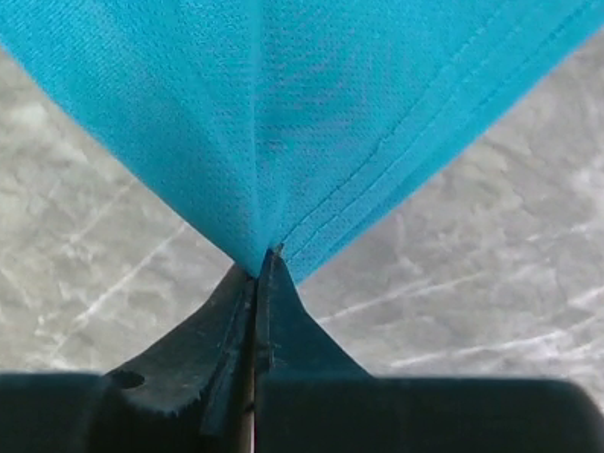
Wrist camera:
The distance from the camera to the point at (241, 40) is 15.5 centimetres.
Measured in 3D, the distance from the point at (241, 40) to the point at (140, 379) is 10.5 centimetres.
In this image, the depth of the point at (177, 313) is roughly 21.1 centimetres.
